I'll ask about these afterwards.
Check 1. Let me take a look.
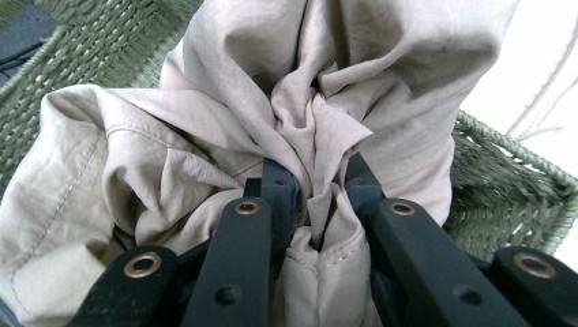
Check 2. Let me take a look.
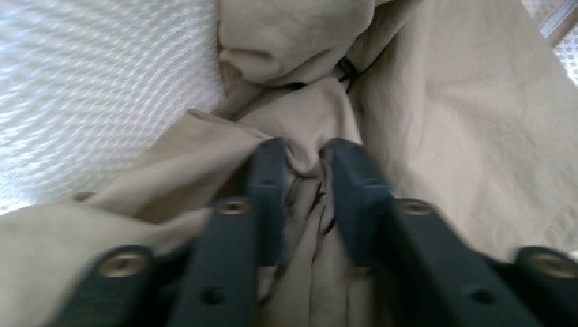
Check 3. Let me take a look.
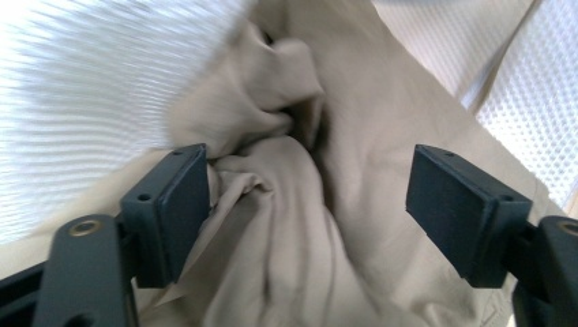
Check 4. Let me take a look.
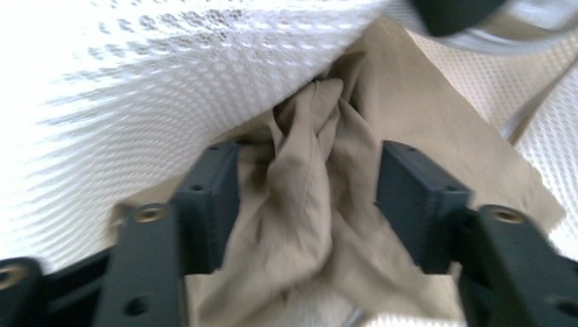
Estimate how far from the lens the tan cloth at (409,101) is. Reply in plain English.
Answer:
19.3 cm, roughly.
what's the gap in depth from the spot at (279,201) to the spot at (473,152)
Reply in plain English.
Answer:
Roughly 4.4 cm farther from the camera.
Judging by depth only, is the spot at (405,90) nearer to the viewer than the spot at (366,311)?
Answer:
No
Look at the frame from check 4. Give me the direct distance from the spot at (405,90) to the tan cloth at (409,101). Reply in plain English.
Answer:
Estimated: 0.8 cm.
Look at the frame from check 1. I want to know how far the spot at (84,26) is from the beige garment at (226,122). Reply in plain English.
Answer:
Roughly 26.5 cm.
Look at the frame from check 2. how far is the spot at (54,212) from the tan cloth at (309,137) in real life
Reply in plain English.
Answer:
8.2 cm or so.
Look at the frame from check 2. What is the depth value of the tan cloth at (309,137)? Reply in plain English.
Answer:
It's about 10.9 cm away.
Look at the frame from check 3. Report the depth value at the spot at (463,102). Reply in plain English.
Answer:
Around 18.2 cm.
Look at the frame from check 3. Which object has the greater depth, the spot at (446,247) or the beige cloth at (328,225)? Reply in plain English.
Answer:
The beige cloth at (328,225), by depth.
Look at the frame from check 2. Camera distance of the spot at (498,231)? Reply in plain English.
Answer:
Approximately 12.5 cm.
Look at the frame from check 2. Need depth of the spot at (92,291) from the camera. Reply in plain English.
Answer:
Estimated at 5.0 cm.
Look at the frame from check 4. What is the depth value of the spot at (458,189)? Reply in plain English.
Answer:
Roughly 7.2 cm from the viewpoint.
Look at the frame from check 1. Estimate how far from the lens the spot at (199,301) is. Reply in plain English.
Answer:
It's about 4.7 cm away.
